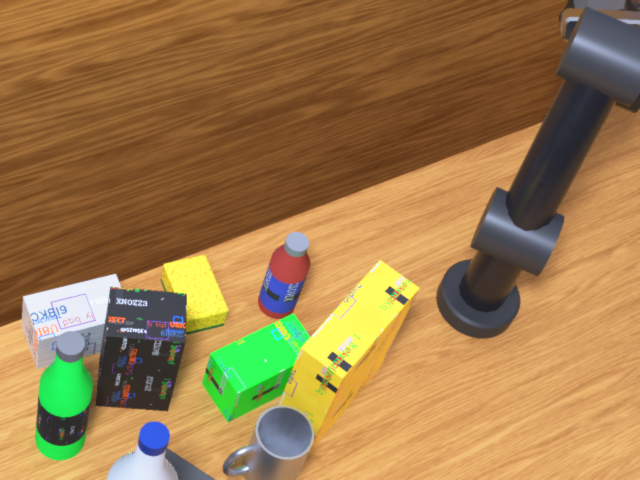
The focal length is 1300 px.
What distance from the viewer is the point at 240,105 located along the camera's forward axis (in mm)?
2200

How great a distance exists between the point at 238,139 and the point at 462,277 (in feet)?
2.071

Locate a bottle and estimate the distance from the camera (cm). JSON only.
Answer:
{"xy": [285, 277], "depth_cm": 167.0}

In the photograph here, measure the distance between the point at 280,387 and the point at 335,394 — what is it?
165 millimetres

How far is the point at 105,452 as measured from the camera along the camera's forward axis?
1589mm

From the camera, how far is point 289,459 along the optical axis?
59.89 inches

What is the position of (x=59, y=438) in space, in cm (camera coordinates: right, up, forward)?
(-30.5, -23.2, 152.2)

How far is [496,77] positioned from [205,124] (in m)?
0.723

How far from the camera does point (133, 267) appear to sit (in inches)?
96.43

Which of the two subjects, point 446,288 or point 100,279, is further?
point 446,288

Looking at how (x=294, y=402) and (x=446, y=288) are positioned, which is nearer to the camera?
(x=294, y=402)

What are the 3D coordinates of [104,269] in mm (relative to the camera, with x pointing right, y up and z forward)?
(-397, -54, 2396)

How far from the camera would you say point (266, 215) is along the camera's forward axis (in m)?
2.574

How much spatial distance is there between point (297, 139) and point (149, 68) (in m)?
0.480

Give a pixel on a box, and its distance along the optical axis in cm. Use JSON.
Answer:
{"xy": [254, 367], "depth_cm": 160.8}

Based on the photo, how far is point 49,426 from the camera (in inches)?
59.21

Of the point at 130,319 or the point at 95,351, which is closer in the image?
the point at 130,319

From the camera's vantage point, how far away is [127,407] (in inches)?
64.01

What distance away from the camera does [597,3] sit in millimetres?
1957
